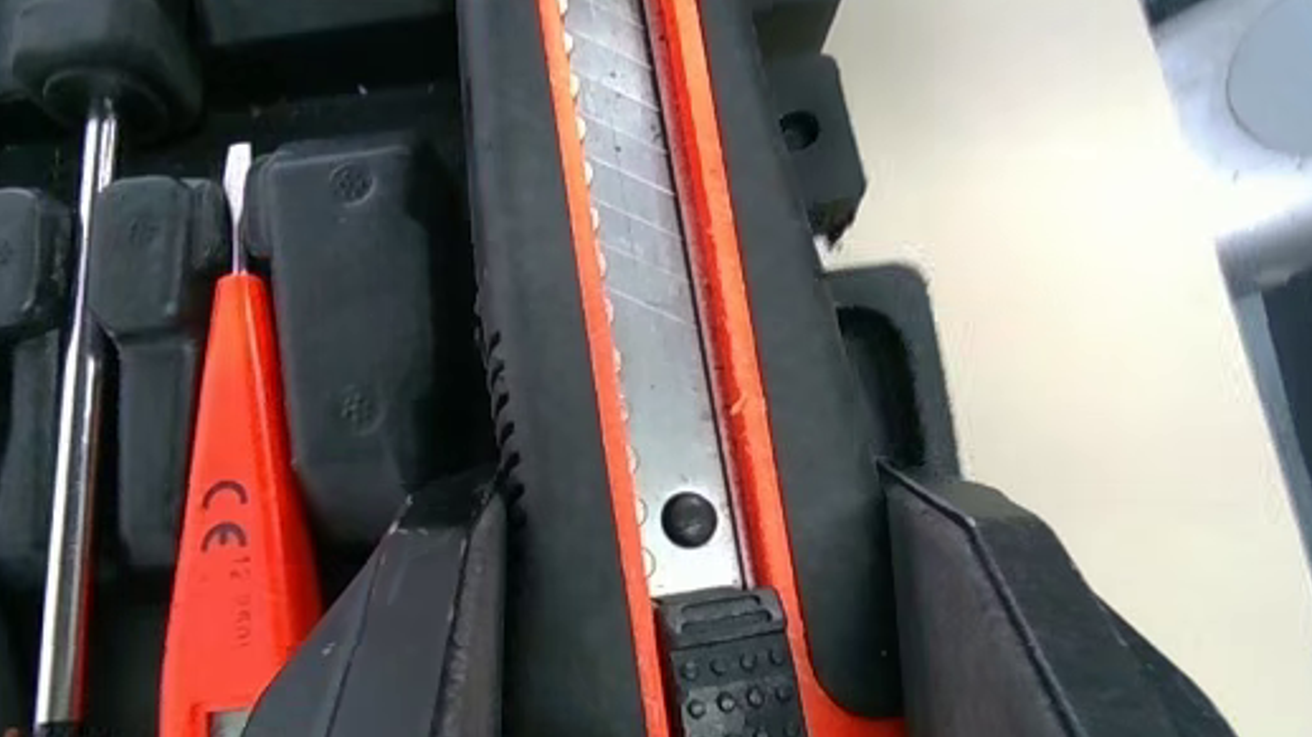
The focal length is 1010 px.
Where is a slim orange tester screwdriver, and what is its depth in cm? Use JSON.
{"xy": [246, 583], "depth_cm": 10.5}
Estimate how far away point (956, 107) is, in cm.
14.6
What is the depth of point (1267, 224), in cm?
30.3
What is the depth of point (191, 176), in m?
0.137
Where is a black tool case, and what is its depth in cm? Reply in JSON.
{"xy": [320, 24], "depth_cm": 13.2}
